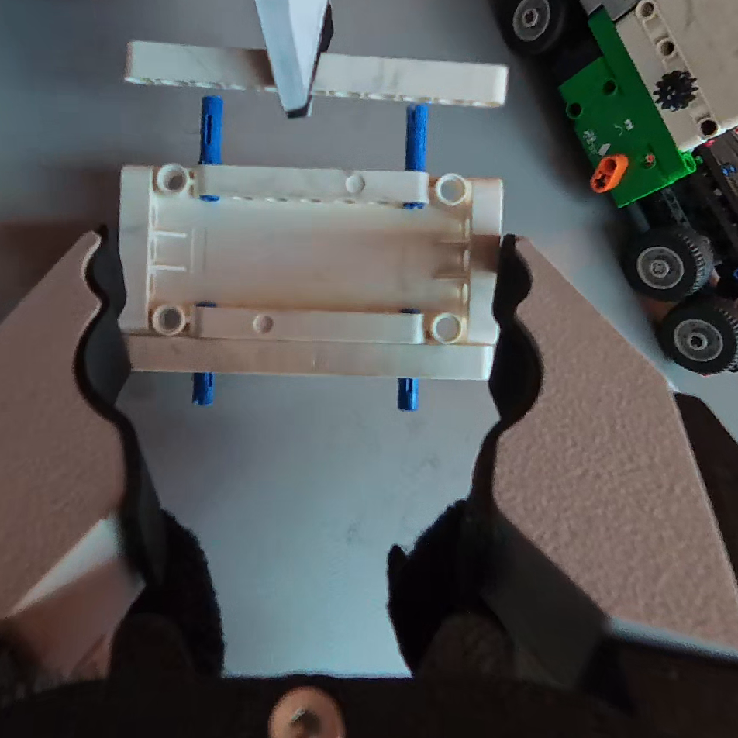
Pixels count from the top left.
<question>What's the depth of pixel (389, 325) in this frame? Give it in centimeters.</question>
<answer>14.3 cm</answer>
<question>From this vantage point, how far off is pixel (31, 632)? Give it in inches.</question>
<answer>2.4 in</answer>
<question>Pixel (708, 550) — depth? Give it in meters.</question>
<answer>0.073 m</answer>
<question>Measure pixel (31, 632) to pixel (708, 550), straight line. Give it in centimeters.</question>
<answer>7.1 cm</answer>
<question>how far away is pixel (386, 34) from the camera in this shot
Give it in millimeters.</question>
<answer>225 mm</answer>
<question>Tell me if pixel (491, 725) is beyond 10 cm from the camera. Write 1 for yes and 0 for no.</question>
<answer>0</answer>
